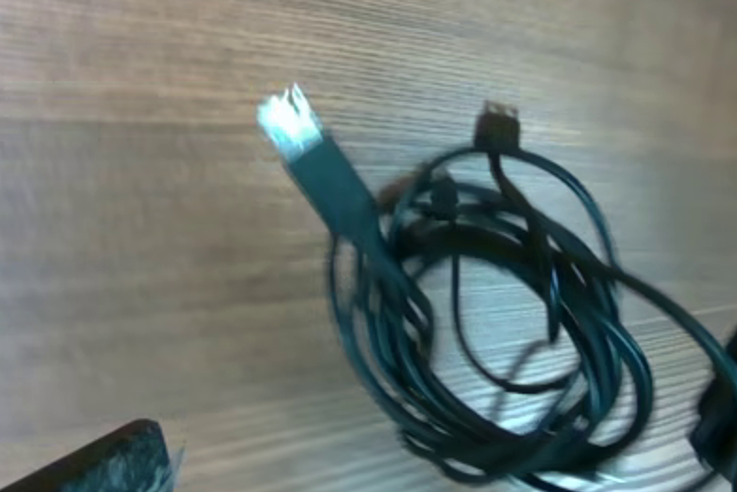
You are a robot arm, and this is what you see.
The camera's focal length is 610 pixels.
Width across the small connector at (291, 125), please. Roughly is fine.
0.02 meters
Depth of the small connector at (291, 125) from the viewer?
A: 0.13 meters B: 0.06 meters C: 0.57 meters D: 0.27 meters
D
